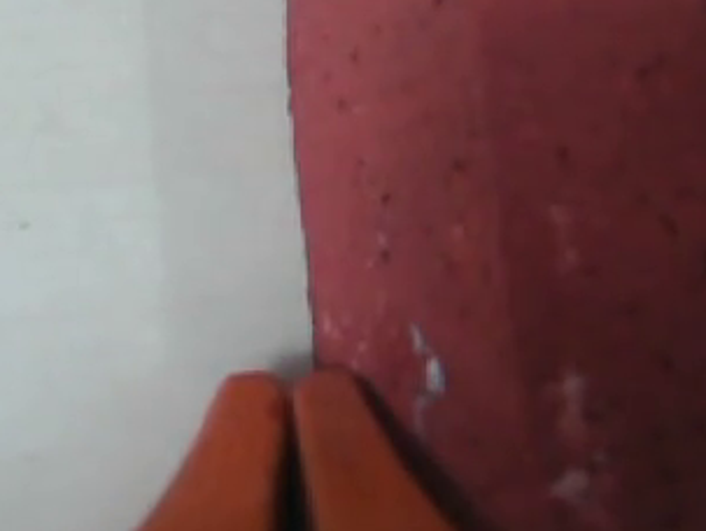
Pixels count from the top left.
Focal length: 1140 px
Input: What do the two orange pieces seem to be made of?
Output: Plastic or rubber
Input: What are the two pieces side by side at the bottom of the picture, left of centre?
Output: The gripper's fingers
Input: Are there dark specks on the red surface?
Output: Yes, the red surface has dark specks scattered over it.
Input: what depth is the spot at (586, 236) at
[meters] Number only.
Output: 0.093
